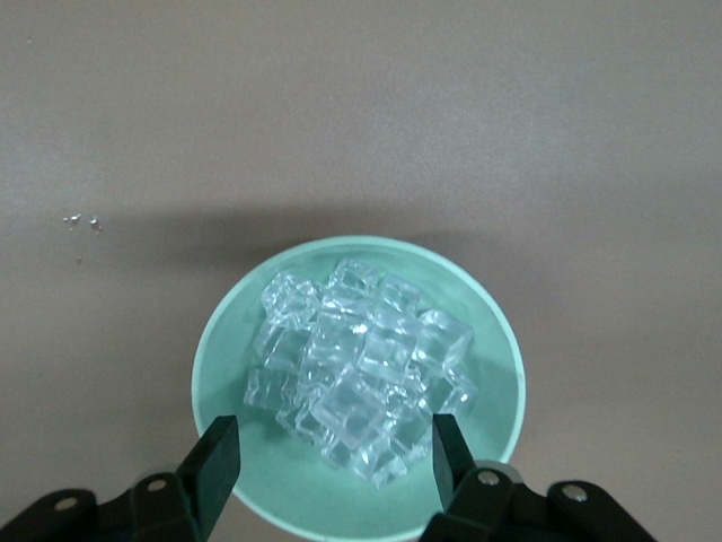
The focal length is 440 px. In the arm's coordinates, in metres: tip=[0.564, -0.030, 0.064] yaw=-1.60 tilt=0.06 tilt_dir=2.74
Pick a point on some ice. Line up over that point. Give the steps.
Ice: pixel (362, 360)
Spot straight below the gripper: (341, 383)
Error right in the image ≈ 0.010 m
Error up in the image ≈ 0.011 m
Image right, in the arm's axes = (cos(yaw), sin(yaw)) = (cos(-1.60), sin(-1.60)) = (-0.029, -1.000)
Image up, in the arm's axes = (-sin(yaw), cos(yaw)) = (1.000, -0.029)
Move = error right · image right + error up · image up = 0.010 · (-0.029, -1.000) + 0.011 · (1.000, -0.029) = (0.011, -0.010) m
Target = tip + move = (0.564, -0.030) + (0.011, -0.010) = (0.575, -0.040) m
Distance to move = √(0.011² + (-0.010)²) = 0.015 m
Lined up before the move (within 0.02 m)? 0.015 < 0.02, so yes
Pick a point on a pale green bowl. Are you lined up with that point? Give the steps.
Pale green bowl: pixel (226, 338)
Spot straight below the gripper: (341, 383)
Error right in the image ≈ -0.048 m
Error up in the image ≈ 0.029 m
Image right, in the arm's axes = (cos(yaw), sin(yaw)) = (cos(-1.60), sin(-1.60)) = (-0.029, -1.000)
Image up, in the arm's axes = (-sin(yaw), cos(yaw)) = (1.000, -0.029)
Move = error right · image right + error up · image up = -0.048 · (-0.029, -1.000) + 0.029 · (1.000, -0.029) = (0.030, 0.047) m
Target = tip + move = (0.564, -0.030) + (0.030, 0.047) = (0.594, 0.017) m
Distance to move = √(0.030² + 0.047²) = 0.056 m
Lined up (within 0.02 m)? 0.056 ≥ 0.02, so no
